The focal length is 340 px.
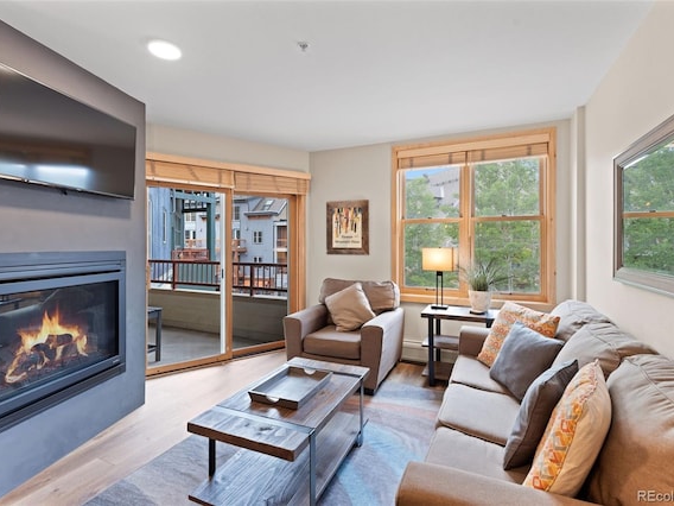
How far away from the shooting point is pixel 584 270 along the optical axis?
2.82 m

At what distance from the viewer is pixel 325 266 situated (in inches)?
169

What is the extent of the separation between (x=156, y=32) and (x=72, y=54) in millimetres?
633

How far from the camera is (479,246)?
139 inches

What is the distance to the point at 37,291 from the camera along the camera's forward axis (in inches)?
76.7

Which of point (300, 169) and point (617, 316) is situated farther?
point (300, 169)

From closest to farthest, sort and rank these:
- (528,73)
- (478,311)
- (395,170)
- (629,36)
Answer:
(629,36) → (528,73) → (478,311) → (395,170)

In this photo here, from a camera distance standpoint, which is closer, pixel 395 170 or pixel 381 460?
pixel 381 460

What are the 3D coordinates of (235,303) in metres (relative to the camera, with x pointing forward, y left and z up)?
(4.47, 1.33, -0.66)

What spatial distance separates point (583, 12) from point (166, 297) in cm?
492

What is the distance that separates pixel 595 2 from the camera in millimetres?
1648

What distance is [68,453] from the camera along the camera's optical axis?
2086 mm

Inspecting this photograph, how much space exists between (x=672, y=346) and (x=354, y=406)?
1.97 m

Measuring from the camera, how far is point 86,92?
2.23 m

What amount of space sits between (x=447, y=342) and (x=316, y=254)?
1.91 m

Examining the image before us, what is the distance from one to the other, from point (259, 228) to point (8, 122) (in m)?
2.91

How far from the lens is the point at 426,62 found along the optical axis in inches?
85.1

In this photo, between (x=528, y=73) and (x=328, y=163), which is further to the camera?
(x=328, y=163)

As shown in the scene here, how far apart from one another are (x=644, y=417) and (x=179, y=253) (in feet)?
14.1

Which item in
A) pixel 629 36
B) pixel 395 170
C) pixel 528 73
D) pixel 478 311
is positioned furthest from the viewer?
pixel 395 170

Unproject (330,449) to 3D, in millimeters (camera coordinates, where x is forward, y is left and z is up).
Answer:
(2068, 41, -1182)

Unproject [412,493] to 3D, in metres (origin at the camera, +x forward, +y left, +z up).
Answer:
(1.01, -0.22, -0.70)

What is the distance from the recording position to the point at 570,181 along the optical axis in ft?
10.3
